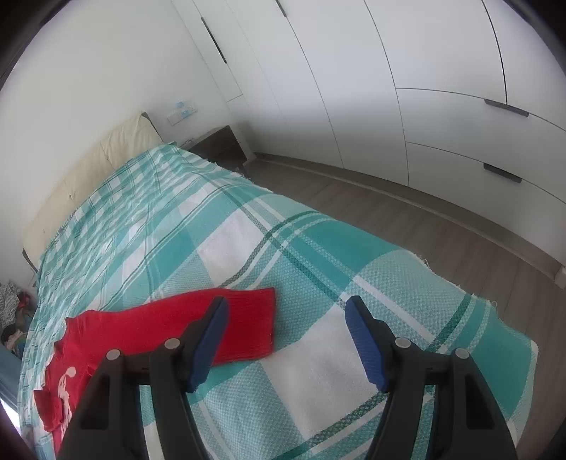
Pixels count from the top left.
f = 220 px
Input: Checking: how far is pixel (x=469, y=297) from my camera right now? Round it. Reply in plain English.
Output: Approximately 0.12 m.
Input: Is the separation between the wall plate at (x=182, y=113) and the camera under 0.8 m?
Output: nope
Input: the camera and pixel (x=141, y=277) less than 0.19 m apart?
Output: nope
Input: How far from the camera would you say pixel (x=393, y=87) is? Round it. Reply in plain English.
Output: It's roughly 0.53 m from the lens.
Input: camera to pixel (x=160, y=314) distance pls
Round it. Reply in plain English.
Output: Roughly 0.21 m.
Input: how far away is pixel (x=153, y=204) from the camera in this shot
Round it. Reply in plain English.
Output: About 0.55 m.
Input: how far pixel (x=297, y=209) from the wall plate at (x=182, y=113)
Round it. Reply in plain English.
Output: My estimate is 1.78 m.
